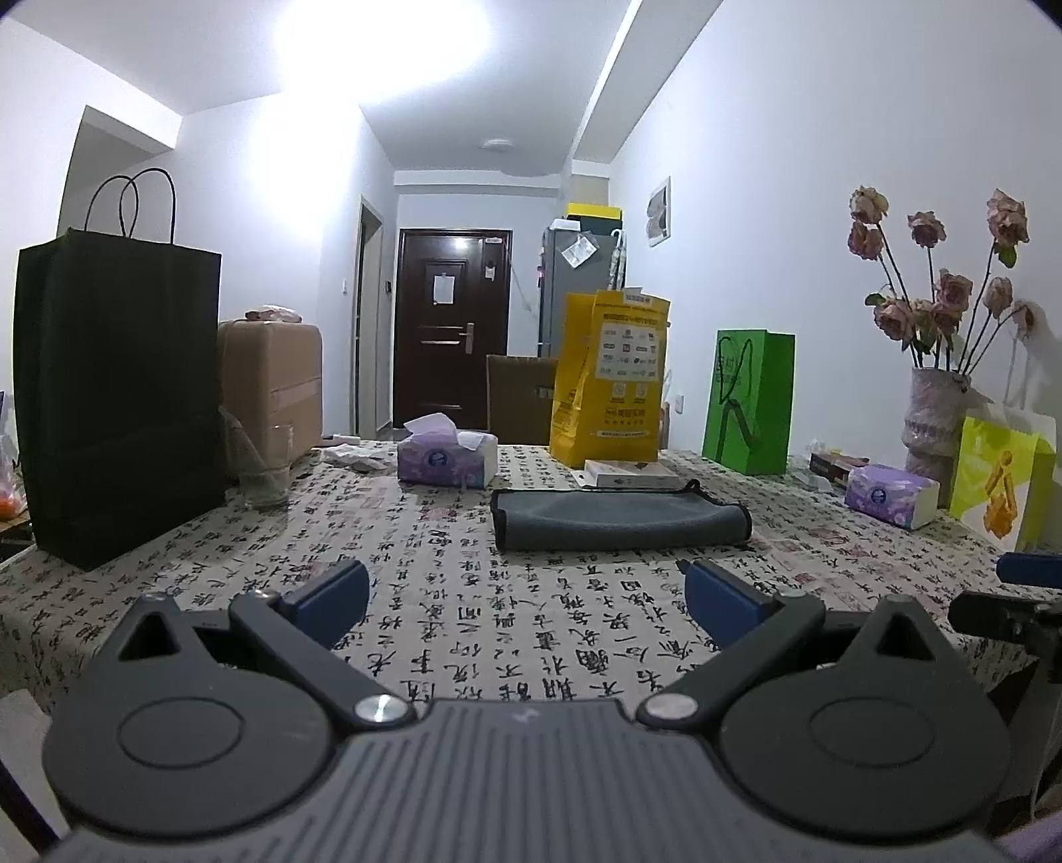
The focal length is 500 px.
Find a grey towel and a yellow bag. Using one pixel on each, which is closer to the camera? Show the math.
Grey towel: pixel (529, 520), depth: about 49.9 cm
Yellow bag: pixel (610, 370), depth: about 81.0 cm
Comparison: 49.9 < 81.0
Answer: grey towel
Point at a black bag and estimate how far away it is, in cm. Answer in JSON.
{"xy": [116, 318], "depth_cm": 34.6}
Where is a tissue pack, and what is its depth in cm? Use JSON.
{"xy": [901, 498], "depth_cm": 55.9}
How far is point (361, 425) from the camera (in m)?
4.159
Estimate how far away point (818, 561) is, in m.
0.476
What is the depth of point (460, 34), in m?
2.073
